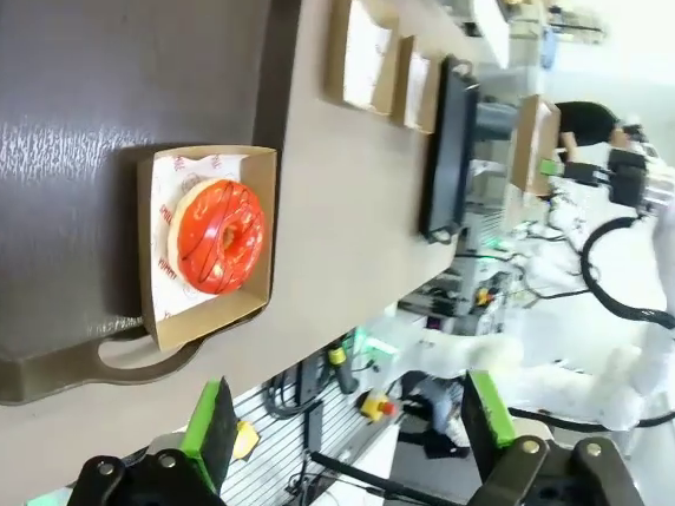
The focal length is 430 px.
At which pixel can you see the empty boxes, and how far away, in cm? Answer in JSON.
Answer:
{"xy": [365, 47], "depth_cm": 52.0}

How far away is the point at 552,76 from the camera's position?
3929 millimetres

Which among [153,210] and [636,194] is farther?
[636,194]

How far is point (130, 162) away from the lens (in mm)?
276

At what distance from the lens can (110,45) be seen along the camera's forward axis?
235 millimetres

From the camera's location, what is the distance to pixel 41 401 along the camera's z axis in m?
0.237

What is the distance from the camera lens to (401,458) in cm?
316.2

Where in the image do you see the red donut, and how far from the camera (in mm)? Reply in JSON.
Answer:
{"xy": [218, 234], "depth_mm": 313}

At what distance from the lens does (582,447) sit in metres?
0.084

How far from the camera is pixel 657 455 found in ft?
7.859

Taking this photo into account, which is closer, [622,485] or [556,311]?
[622,485]

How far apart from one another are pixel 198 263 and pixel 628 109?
186.15 inches

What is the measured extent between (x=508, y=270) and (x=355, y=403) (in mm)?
1969

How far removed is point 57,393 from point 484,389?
10.20 inches

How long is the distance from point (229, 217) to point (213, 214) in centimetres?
1.6

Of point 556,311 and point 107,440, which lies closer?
point 107,440

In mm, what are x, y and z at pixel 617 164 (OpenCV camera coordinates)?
(440, -138, 562)

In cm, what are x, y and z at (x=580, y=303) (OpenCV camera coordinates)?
(185.4, 39.5, 290.0)

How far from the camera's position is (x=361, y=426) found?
3.923 ft
